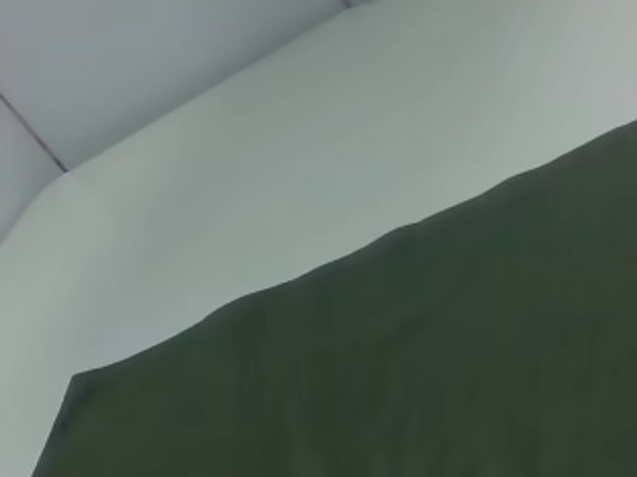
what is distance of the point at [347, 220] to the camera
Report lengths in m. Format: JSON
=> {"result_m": 0.69}
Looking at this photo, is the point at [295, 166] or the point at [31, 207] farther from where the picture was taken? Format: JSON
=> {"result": "point at [31, 207]"}
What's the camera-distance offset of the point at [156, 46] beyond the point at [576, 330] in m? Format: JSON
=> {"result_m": 0.65}
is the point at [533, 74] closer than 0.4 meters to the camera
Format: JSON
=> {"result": false}
